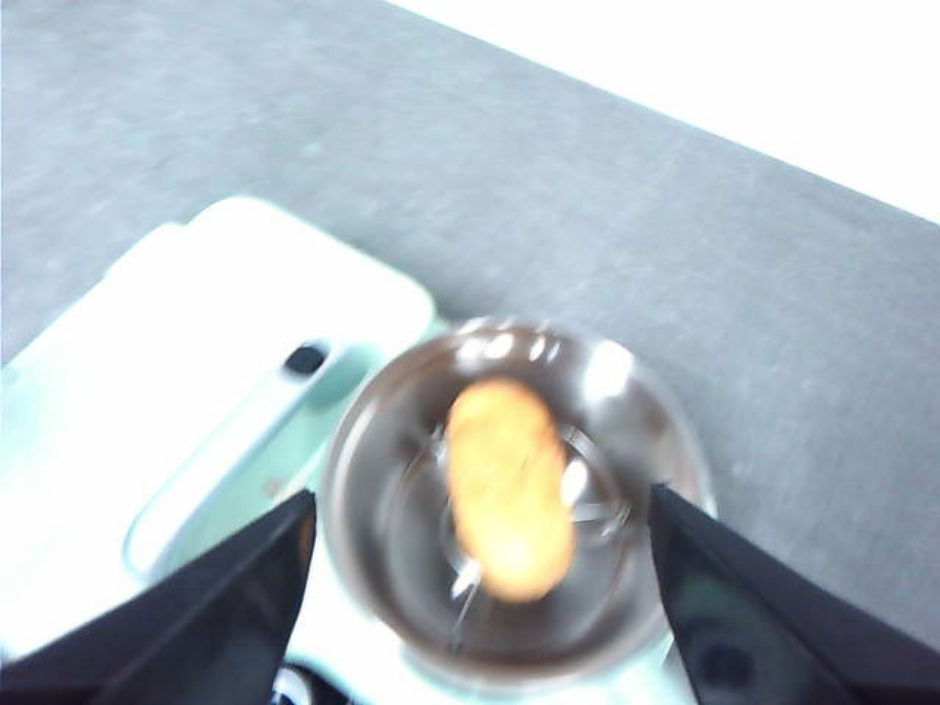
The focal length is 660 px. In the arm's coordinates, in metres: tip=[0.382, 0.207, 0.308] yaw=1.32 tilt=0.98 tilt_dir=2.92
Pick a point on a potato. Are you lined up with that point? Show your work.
Potato: at (504, 448)
Where the gripper would land, going straight down: (493, 655)
Error right in the image ≈ 0.005 m
Error up in the image ≈ 0.079 m
Image right, in the arm's axes = (cos(yaw), sin(yaw)) = (cos(1.32), sin(1.32)) = (0.248, 0.969)
Image up, in the arm's axes = (-sin(yaw), cos(yaw)) = (-0.969, 0.248)
Move = error right · image right + error up · image up = 0.005 · (0.248, 0.969) + 0.079 · (-0.969, 0.248) = (-0.075, 0.024) m
Target = tip + move = (0.382, 0.207) + (-0.075, 0.024) = (0.307, 0.231) m
Length of the move = √((-0.075)² + 0.024²) = 0.079 m
Lined up (within 0.02 m)? 0.079 ≥ 0.02, so no
